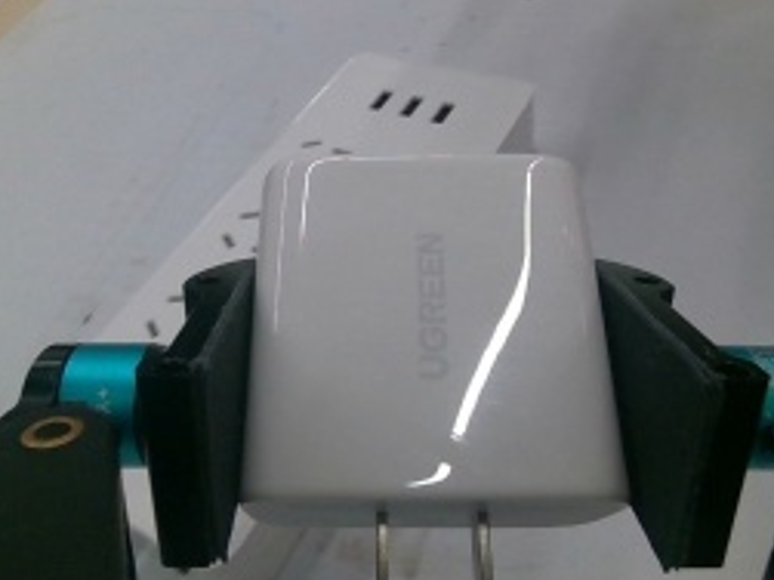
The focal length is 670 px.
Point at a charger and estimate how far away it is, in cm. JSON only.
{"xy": [430, 402], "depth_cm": 9.1}
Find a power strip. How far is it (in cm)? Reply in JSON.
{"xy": [396, 109], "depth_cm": 27.0}
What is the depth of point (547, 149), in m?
0.284
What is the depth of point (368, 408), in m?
0.091
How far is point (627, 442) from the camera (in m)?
0.090
